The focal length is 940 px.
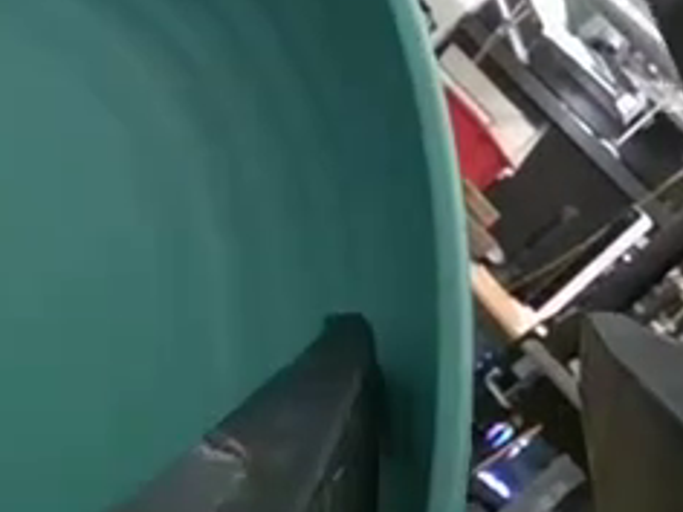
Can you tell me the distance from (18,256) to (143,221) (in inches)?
0.96

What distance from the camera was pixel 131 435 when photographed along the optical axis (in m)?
0.156

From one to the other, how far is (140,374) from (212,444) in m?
0.086

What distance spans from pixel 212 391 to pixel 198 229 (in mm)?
27

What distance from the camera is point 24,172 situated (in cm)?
17.1

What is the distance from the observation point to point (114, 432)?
15.7cm

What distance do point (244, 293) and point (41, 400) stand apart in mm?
42

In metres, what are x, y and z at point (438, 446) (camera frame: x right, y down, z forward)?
(0.010, 0.019, 0.094)

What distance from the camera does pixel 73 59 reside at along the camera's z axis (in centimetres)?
17.2

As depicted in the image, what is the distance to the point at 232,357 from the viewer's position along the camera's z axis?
0.490 ft

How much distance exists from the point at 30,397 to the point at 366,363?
0.295ft

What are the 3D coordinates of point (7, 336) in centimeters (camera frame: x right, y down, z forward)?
(-5.7, 1.4, 16.6)

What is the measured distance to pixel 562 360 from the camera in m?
1.137

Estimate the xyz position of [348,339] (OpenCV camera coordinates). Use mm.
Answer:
(1, 9, 98)

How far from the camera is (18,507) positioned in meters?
0.159

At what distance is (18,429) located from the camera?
16.2cm

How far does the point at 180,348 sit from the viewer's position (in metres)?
0.155
